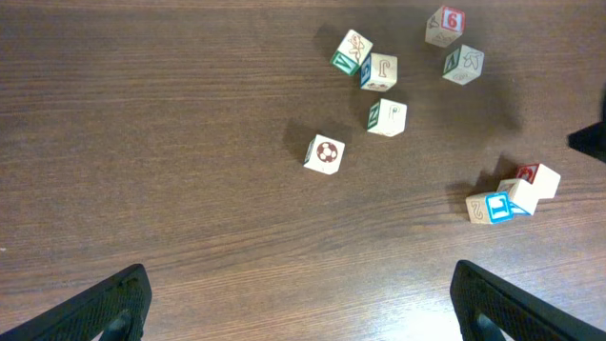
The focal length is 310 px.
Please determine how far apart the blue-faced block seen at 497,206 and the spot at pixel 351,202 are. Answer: Close to 159 mm.
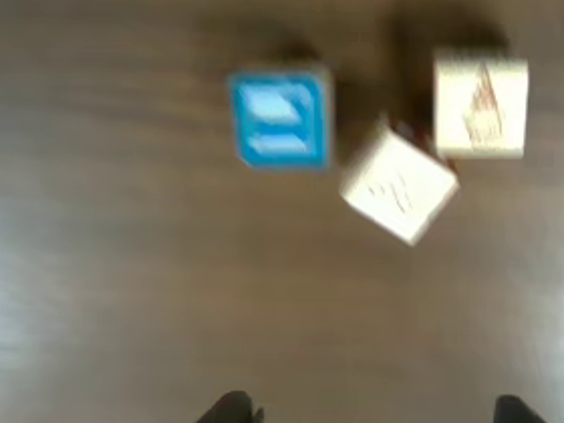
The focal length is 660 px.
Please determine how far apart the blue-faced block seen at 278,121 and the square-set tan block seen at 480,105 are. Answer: Close to 70 mm.
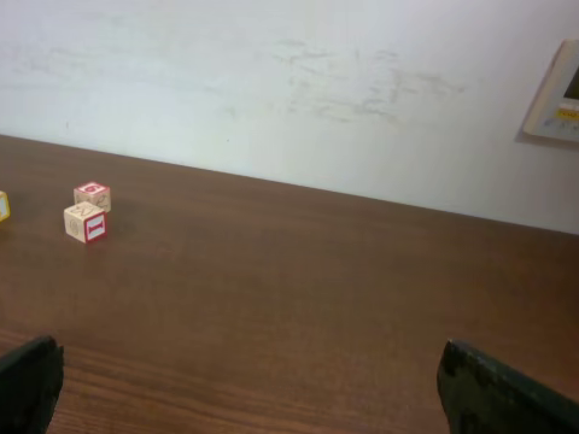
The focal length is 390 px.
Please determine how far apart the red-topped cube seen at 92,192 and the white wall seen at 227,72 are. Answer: Close to 260 mm.
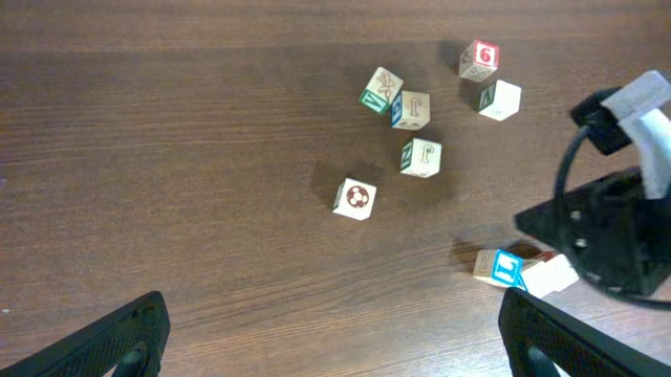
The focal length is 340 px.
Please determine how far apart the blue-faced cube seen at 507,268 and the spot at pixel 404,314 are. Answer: Close to 113 mm.
